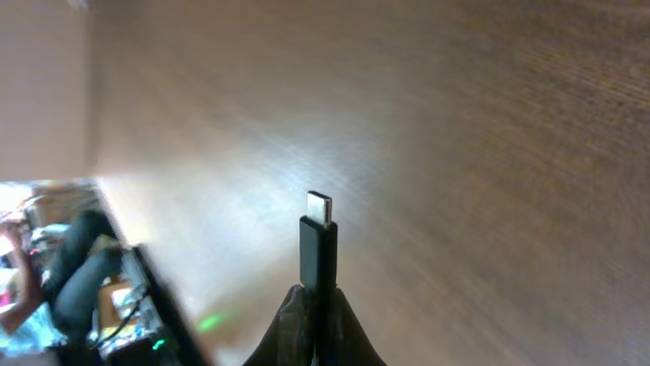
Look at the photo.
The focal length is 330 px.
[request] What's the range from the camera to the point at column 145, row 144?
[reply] approx. 49.3 centimetres
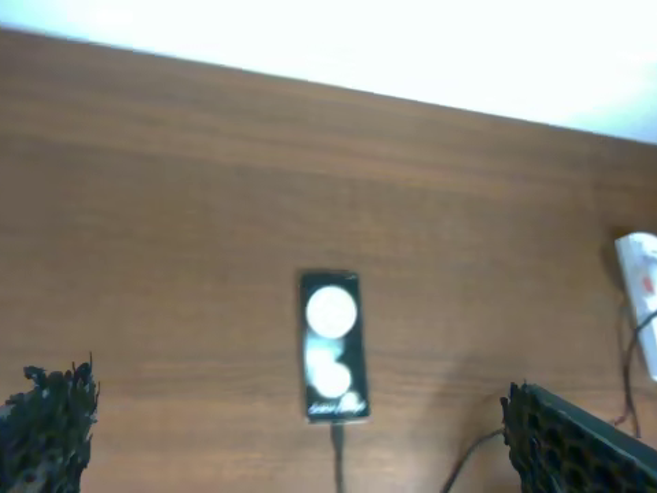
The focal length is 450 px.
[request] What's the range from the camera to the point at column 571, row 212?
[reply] approx. 68.0 centimetres
